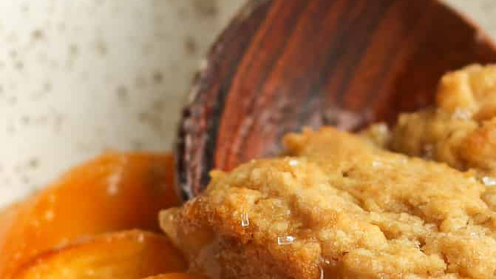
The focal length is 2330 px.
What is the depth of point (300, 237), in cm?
37.6
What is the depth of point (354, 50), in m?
0.44
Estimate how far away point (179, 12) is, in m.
0.47
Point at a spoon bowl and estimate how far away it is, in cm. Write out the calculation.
Position in the image: (319, 66)
Opposite edges: (181, 122), (452, 9)
Apparent size = sqrt((452 - 181)^2 + (122 - 9)^2) = 294 px
True size: about 5.5 cm
Depth = focal length * true size / apparent size = 2330 * 5.5 / 294 = 43.6 cm
